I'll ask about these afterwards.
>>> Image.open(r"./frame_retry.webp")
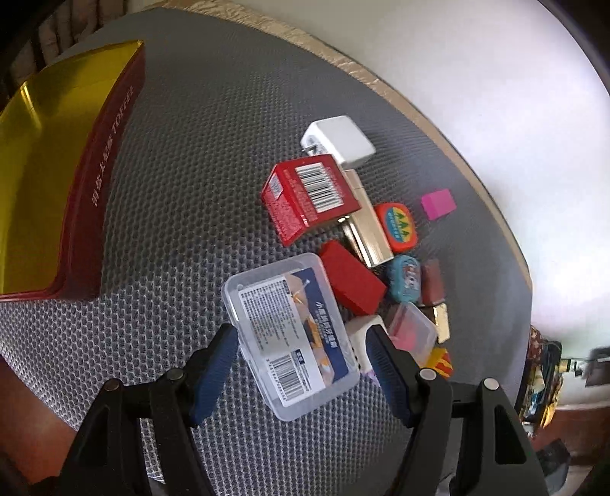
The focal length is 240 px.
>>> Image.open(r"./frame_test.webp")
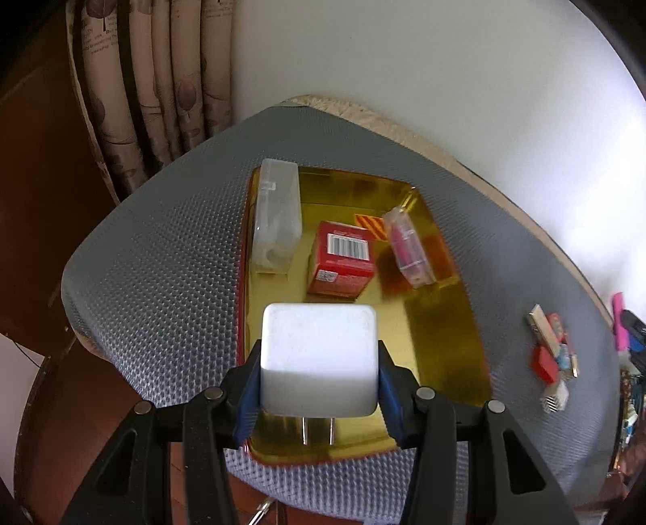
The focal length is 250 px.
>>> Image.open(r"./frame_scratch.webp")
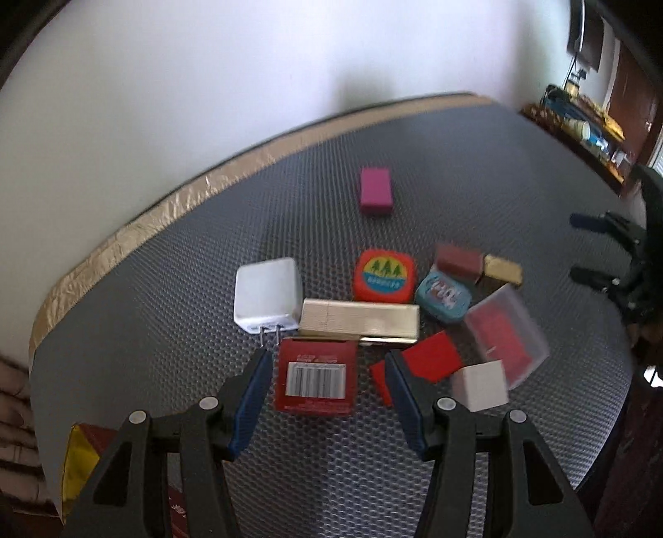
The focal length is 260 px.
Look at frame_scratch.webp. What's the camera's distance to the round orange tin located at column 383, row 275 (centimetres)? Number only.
18.9

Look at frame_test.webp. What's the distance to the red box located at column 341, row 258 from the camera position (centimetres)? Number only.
18.0

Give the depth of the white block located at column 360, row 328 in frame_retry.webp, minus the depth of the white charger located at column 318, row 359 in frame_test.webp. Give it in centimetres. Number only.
11.0

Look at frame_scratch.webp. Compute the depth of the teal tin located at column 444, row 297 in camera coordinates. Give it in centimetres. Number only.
17.3

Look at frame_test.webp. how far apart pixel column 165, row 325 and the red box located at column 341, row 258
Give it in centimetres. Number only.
15.4

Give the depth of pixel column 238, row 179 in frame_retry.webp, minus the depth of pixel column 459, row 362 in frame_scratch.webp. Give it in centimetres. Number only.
6.0

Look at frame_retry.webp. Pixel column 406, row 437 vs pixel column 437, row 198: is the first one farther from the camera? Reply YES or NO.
NO

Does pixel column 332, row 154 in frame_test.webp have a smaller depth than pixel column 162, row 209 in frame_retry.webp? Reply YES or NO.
NO

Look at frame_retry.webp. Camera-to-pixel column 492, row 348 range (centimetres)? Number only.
32.6

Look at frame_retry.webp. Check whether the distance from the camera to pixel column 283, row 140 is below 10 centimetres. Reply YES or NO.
NO

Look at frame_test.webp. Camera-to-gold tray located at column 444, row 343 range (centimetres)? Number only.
19.7

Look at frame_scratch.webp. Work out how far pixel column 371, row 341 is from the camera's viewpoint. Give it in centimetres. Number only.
17.2

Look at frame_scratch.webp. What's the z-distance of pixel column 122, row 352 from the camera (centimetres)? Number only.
19.9

